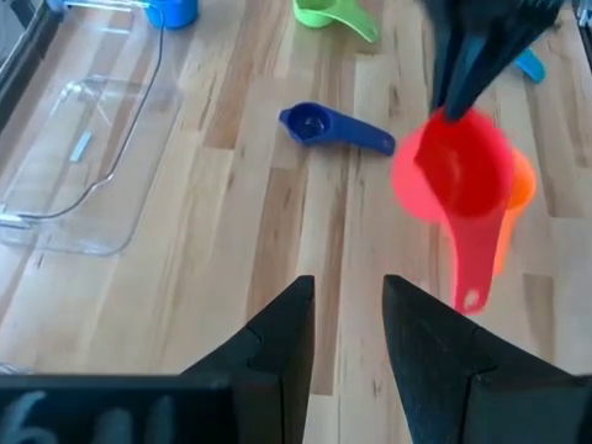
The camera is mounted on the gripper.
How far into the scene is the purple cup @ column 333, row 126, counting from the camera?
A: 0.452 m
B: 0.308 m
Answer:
A
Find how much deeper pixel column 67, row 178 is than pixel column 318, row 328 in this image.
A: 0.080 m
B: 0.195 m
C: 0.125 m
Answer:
A
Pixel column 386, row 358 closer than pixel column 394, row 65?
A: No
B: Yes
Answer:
B
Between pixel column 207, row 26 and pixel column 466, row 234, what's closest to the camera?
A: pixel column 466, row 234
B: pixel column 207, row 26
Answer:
A
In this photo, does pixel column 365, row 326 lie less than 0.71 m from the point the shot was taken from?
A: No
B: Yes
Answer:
B
